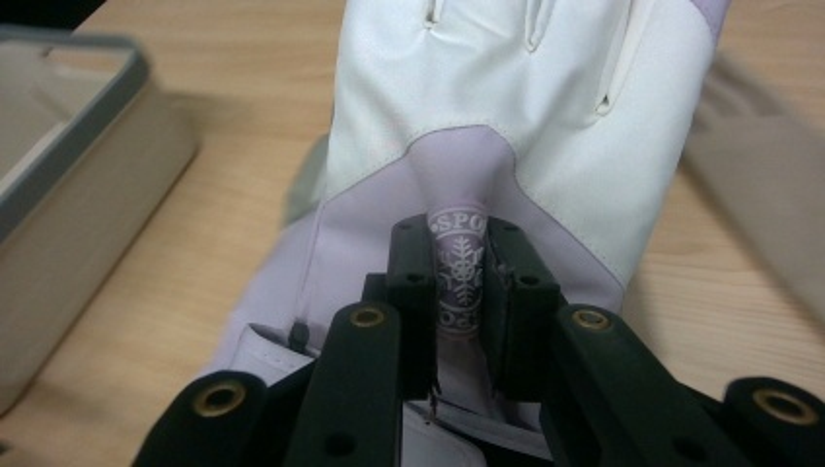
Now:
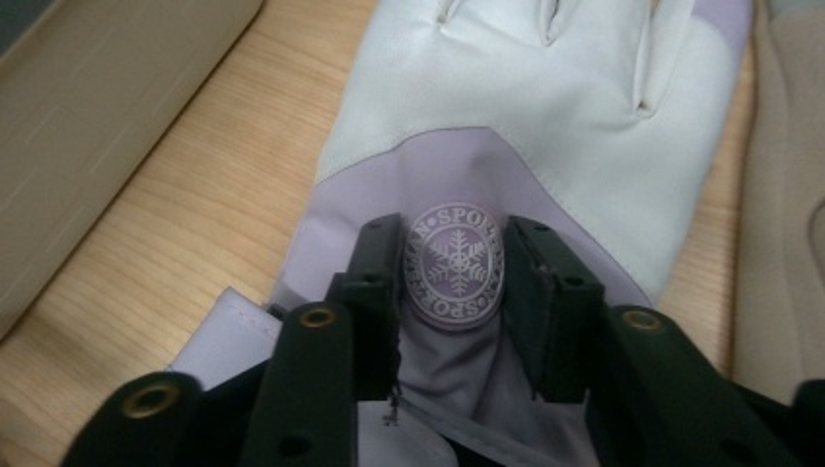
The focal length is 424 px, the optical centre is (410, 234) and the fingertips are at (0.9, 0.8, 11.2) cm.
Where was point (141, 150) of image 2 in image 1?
[113, 258]
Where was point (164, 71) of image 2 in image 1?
[132, 201]
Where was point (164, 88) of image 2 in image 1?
[132, 213]
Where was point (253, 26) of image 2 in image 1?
[191, 166]
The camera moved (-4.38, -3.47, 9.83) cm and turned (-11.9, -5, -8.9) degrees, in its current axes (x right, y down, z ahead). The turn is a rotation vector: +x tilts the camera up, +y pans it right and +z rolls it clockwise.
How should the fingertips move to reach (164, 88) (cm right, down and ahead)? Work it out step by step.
Match in image 1: (132, 213)
Lens distortion: small, but the point shifts too little to triangulate reliably
Depth ~ 19.9 cm
Right of the camera ~ -11.7 cm
Down from the camera ~ -6.9 cm
Offset = (right, down, depth) - fingertips = (-11.7, -6.9, 19.9) - (0.9, 0.8, 11.2) = (-12.6, -7.7, 8.7) cm
Between the fingers? no
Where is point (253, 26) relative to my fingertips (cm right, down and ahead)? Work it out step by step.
Match in image 1: (191, 166)
Lens distortion: small, but the point shifts too little to triangulate reliably
Depth ~ 23.1 cm
Right of the camera ~ -8.6 cm
Down from the camera ~ -11.5 cm
Offset = (right, down, depth) - fingertips = (-8.6, -11.5, 23.1) - (0.9, 0.8, 11.2) = (-9.5, -12.3, 11.9) cm
Between the fingers? no
